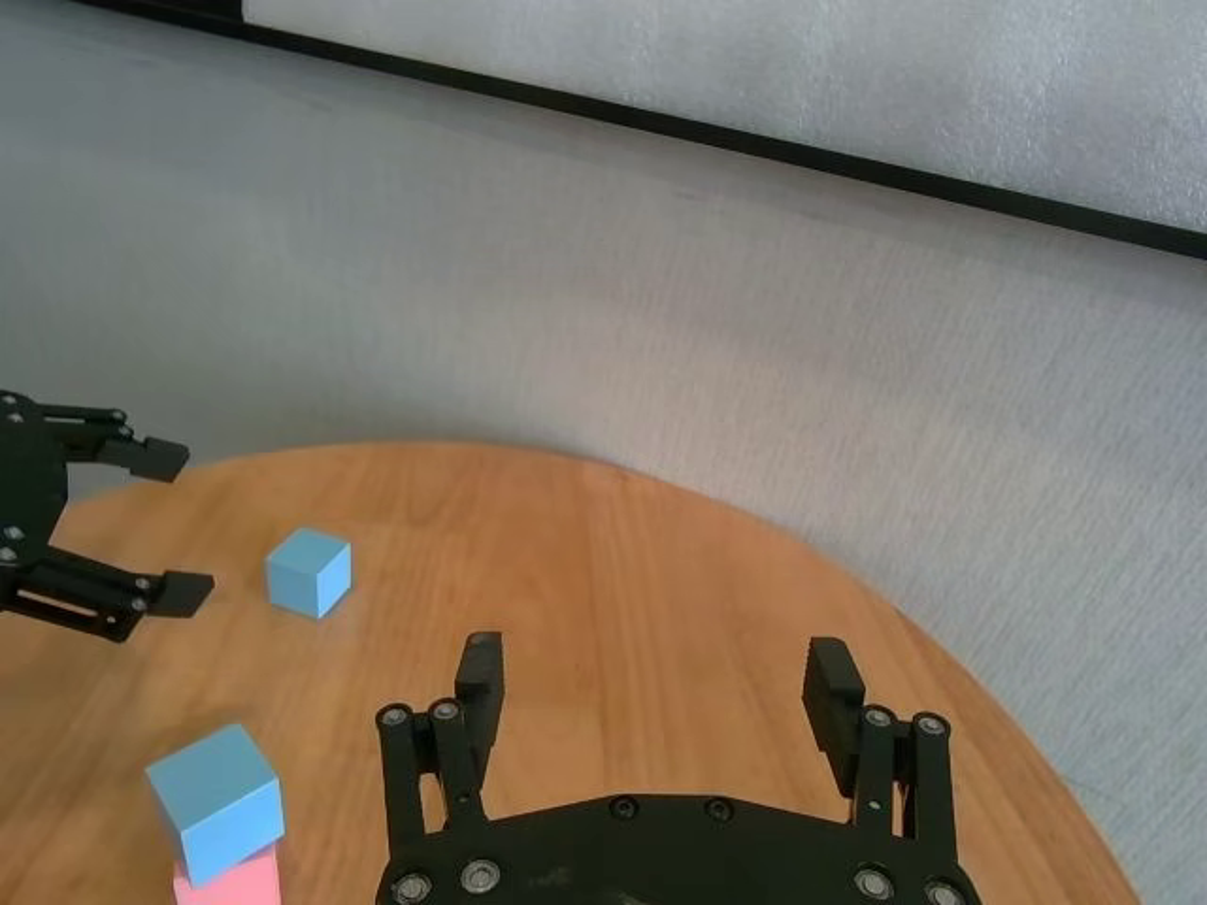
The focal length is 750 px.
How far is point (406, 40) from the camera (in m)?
0.470
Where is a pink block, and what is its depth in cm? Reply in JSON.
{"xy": [249, 875], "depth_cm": 24.8}
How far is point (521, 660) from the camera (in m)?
0.384
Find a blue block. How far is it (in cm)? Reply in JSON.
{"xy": [215, 787], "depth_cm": 23.5}
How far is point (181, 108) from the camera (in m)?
0.612
